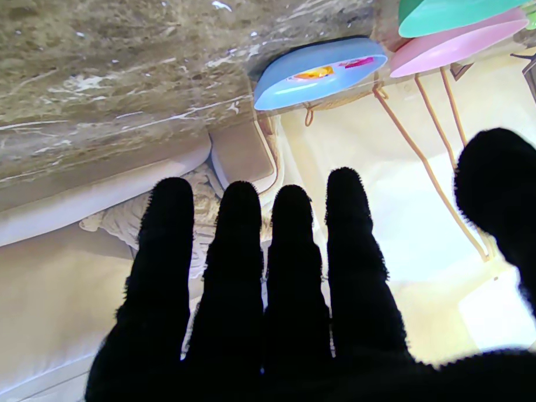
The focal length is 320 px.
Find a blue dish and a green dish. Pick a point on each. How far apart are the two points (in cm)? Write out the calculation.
Blue dish: at (354, 55), depth ≈ 27.8 cm
Green dish: at (442, 6), depth ≈ 23.5 cm
Offset in the image plane ≈ 5.9 cm
Depth offset = 27.8 - 23.5 = 4.3 cm
Total distance = √(offset in the image plane² + depth offset²) = √(5.9² + 4.3²) = 7.3 cm
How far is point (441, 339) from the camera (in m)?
0.623
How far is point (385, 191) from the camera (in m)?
0.664
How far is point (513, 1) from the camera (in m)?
0.251
